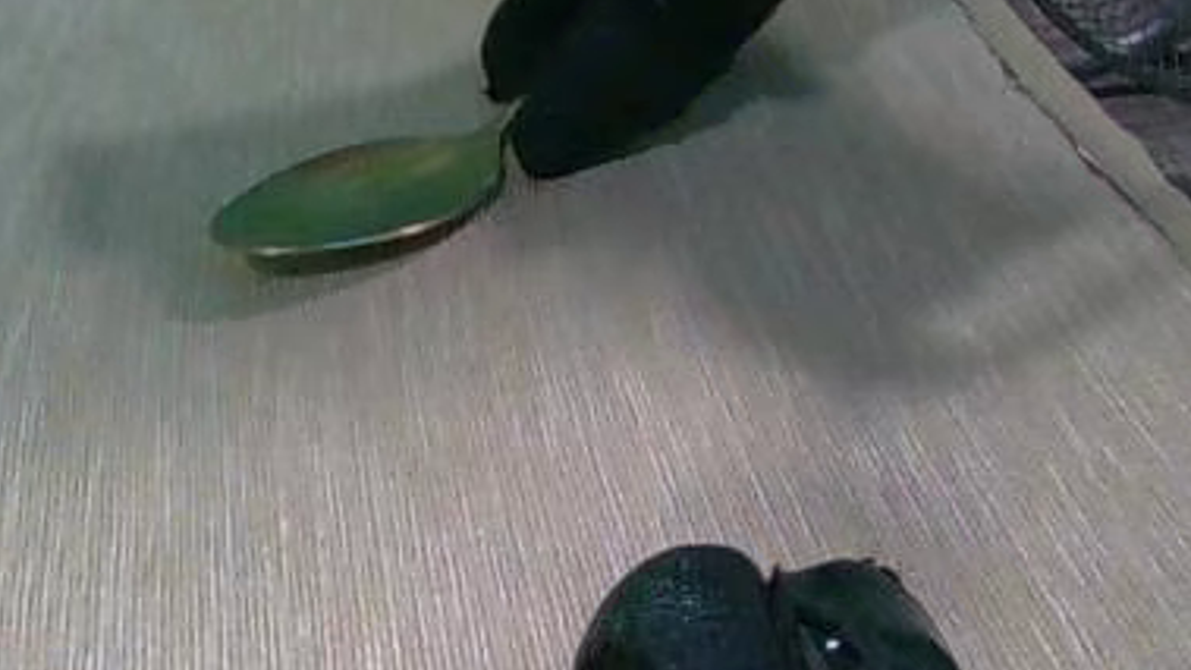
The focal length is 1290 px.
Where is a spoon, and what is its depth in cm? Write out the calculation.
Position in the image: (347, 206)
Edge pixels: (221, 242), (505, 161)
Span in the image = √((505 - 221)² + (242 - 161)²) = 295 px
Physical span ≈ 5.6 cm
Distance from the camera = focal length × physical span / span in the image = 1290 × 5.6 / 295 = 24.5 cm
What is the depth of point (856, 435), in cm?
20.0
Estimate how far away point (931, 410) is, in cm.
20.1
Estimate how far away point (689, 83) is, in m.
0.23
